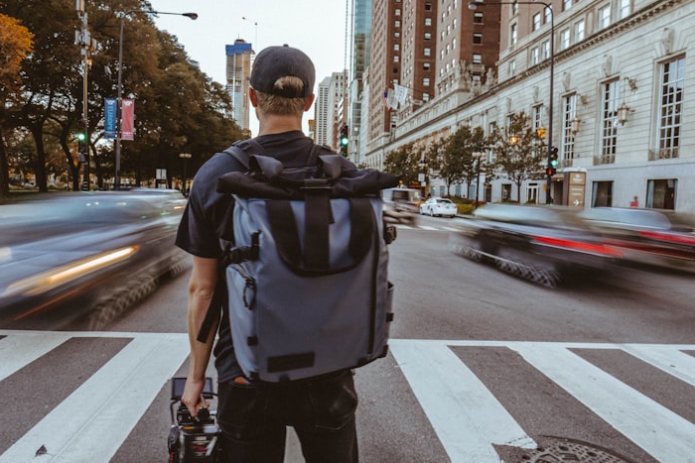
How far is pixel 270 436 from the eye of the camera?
64.9 inches

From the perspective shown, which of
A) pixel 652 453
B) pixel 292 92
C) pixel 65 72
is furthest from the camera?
pixel 65 72

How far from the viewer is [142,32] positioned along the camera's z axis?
1363 inches

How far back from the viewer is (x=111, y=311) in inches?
262

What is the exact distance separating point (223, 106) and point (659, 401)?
6660 centimetres

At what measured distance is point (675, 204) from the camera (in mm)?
28790

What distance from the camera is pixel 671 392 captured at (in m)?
4.59

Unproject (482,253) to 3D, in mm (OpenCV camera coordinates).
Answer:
(3307, 534, 12410)

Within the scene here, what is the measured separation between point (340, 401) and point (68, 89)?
40.9m

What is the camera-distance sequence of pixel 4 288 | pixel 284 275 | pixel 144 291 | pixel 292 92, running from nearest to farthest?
pixel 284 275 → pixel 292 92 → pixel 4 288 → pixel 144 291

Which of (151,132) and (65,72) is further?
(151,132)

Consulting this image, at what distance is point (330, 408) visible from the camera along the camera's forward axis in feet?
5.35

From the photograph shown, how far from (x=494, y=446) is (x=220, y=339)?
2.51 metres

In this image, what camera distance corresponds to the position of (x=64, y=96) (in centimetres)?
3671

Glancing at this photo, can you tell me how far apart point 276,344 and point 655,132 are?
35205 mm

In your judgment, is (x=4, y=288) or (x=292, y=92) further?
(x=4, y=288)

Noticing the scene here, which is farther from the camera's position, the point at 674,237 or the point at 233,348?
the point at 674,237

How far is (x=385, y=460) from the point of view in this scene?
3207 millimetres

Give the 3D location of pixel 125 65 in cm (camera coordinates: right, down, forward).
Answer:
(-1613, -1201, 3459)

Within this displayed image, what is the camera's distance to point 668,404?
433 cm

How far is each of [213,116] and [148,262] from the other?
5353cm

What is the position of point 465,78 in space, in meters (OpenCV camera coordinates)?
(14.95, -19.67, 63.57)

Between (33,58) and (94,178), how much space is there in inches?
1412
